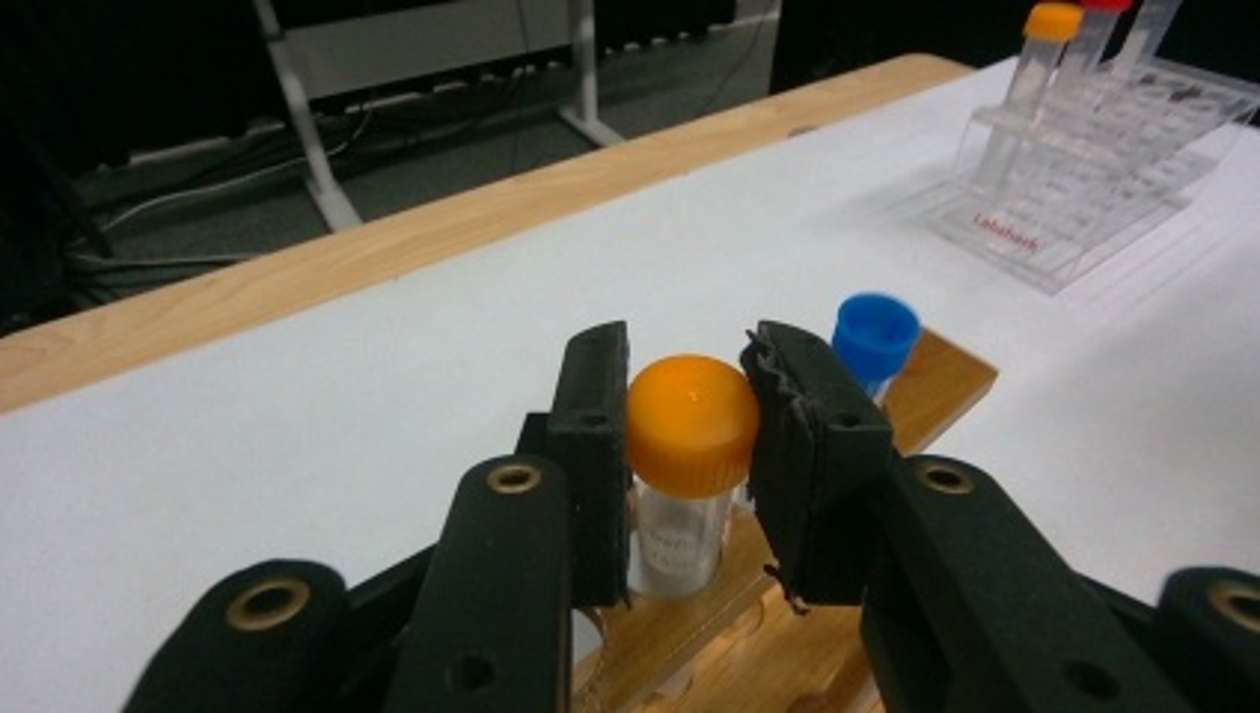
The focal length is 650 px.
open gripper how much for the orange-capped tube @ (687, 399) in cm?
1.4 cm
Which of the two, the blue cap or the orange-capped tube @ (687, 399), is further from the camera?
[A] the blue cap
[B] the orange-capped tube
[A] the blue cap
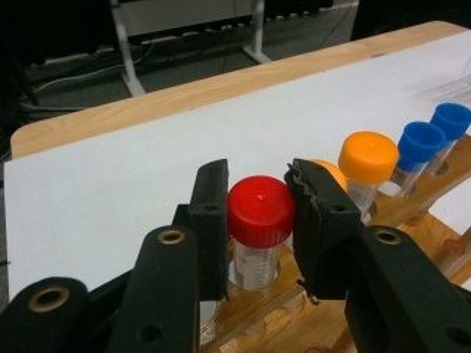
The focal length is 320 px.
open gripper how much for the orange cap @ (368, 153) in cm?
2.0 cm
